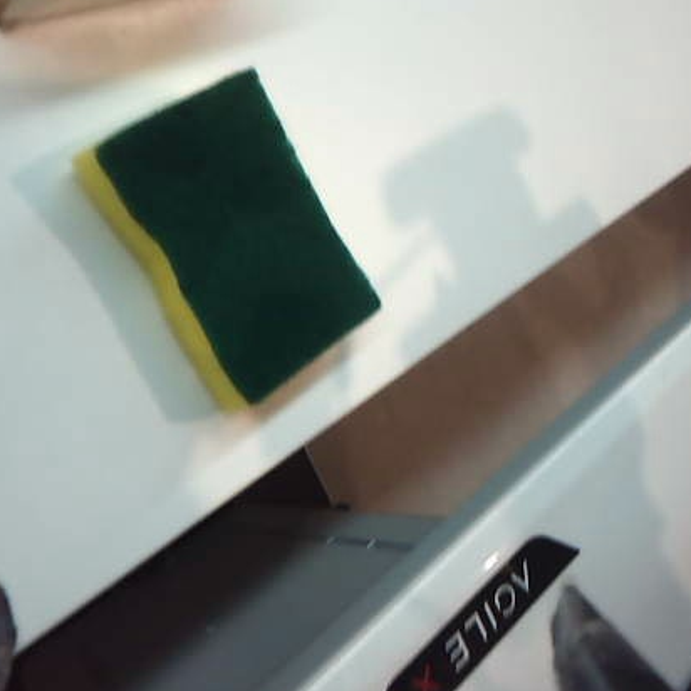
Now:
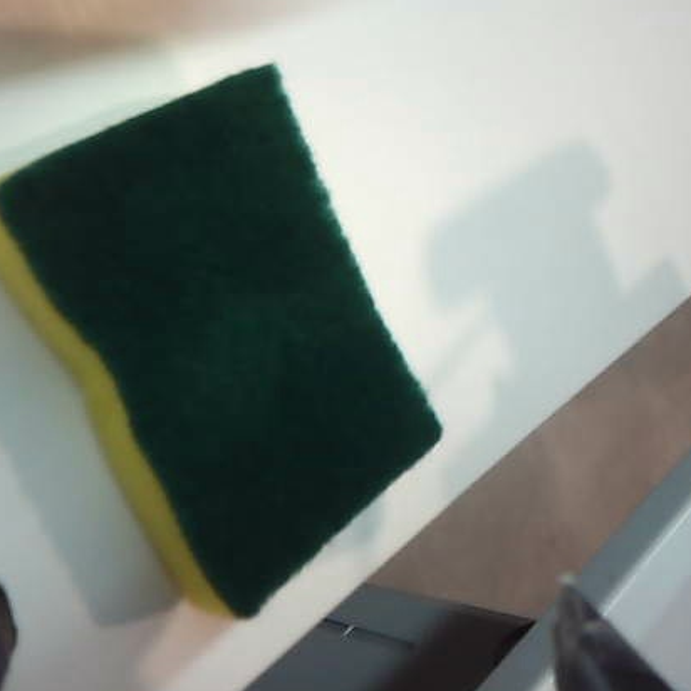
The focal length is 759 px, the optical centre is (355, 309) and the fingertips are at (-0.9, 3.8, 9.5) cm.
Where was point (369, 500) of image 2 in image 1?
[332, 342]
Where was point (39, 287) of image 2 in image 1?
[123, 206]
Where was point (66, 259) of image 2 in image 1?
[137, 188]
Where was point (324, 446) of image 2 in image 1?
[300, 307]
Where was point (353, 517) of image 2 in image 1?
[322, 352]
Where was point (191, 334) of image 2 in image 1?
[213, 236]
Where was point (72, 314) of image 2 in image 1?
[142, 221]
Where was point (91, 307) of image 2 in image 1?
[153, 218]
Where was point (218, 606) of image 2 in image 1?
[240, 401]
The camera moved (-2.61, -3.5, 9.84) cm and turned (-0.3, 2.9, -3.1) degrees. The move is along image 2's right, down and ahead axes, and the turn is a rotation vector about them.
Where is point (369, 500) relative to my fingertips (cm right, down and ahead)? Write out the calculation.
In image 1: (332, 342)
Lens distortion: small
With the camera's turn undone = (332, 342) rotated by (0.3, -2.9, 3.1) degrees = (292, 336)
Parallax in y = 336 - 500 = -164 px
Pixels from centre = 336 - 309 = 27 px
Depth = (focal length * move down - pixels from centre * move ahead) / parallax = (759 * (-3.5) - 27 * 9.84) / (-164) = (-2656.5 - 265.68) / (-164) = -2922.18 / (-164) = 17.8 cm
Right of the camera = (x - centre x) * depth / focal length = (369 - 355) * 17.8 / 759 = 0.3 cm
Down from the camera = (y - centre y) * depth / focal length = (500 - 309) * 17.8 / 759 = 4.5 cm
From the fingertips = (right, down, depth) - fingertips = (0.3, 4.5, 17.8) - (-0.9, 3.8, 9.5) = (1.2, 0.7, 8.3) cm
If I closed now, would that point be between the fingertips? no
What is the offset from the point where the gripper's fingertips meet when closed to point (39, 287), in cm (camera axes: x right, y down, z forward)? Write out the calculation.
In image 1: (123, 206)
Lens distortion: small
With the camera's turn undone = (123, 206) rotated by (0.3, -2.9, 3.1) degrees = (86, 187)
Parallax in y = 187 - 287 = -100 px
Pixels from centre = 187 - 309 = -122 px
Depth = (focal length * move down - pixels from centre * move ahead) / parallax = (759 * (-3.5) - (-122) * 9.84) / (-100) = (-2656.5 - (-1200.48)) / (-100) = -1456.02 / (-100) = 14.6 cm
Right of the camera = (x - centre x) * depth / focal length = (39 - 355) * 14.6 / 759 = -6.1 cm
Down from the camera = (y - centre y) * depth / focal length = (287 - 309) * 14.6 / 759 = -0.4 cm
From the fingertips = (right, down, depth) - fingertips = (-6.1, -0.4, 14.6) - (-0.9, 3.8, 9.5) = (-5.2, -4.2, 5.1) cm
If I closed now, would that point be between the fingertips? no
